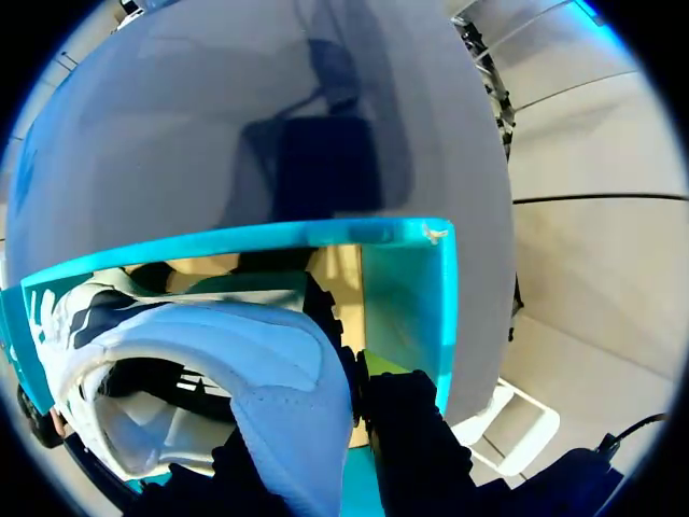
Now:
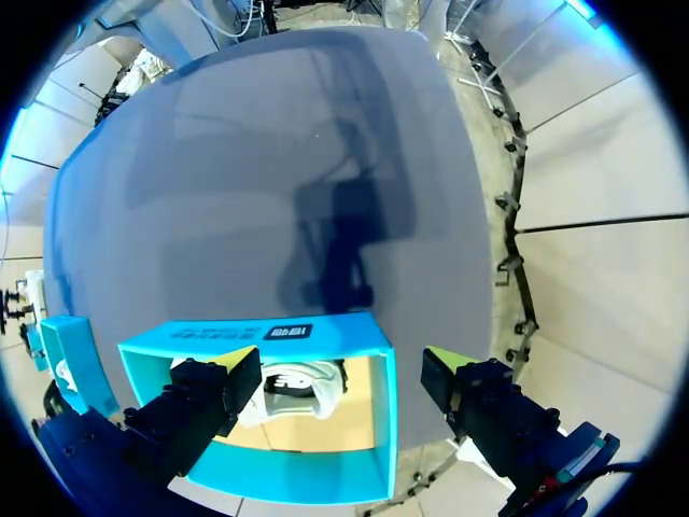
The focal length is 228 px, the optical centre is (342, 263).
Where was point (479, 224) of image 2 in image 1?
[494, 143]
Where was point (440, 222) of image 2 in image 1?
[452, 127]
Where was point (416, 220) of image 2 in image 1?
[423, 118]
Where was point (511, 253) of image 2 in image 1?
hidden
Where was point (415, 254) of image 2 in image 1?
[424, 156]
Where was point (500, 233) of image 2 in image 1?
hidden
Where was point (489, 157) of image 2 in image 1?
hidden
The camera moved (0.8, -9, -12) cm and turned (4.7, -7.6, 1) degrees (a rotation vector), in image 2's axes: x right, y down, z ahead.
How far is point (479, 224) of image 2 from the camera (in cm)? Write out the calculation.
Match in image 1: (494, 143)
Lens distortion: too large to triangulate
Depth ≈ 34.4 cm
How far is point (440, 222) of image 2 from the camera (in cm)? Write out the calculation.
Match in image 1: (452, 127)
Lens distortion: too large to triangulate
Depth ≈ 34.1 cm
